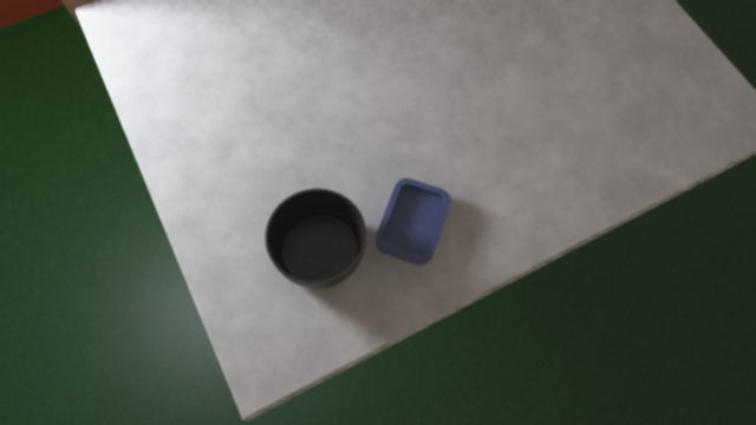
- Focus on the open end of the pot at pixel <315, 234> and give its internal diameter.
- approx. 12.6 centimeters
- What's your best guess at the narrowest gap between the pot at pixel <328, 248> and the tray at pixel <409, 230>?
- approx. 1.8 centimeters
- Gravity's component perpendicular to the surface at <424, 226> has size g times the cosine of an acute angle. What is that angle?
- approx. 0°
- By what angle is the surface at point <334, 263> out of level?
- approx. 0°
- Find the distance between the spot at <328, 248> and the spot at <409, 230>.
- approx. 11.7 centimeters
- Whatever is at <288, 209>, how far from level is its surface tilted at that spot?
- approx. 84°
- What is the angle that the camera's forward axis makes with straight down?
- approx. 22°
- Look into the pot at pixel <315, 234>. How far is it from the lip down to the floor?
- approx. 6.3 centimeters
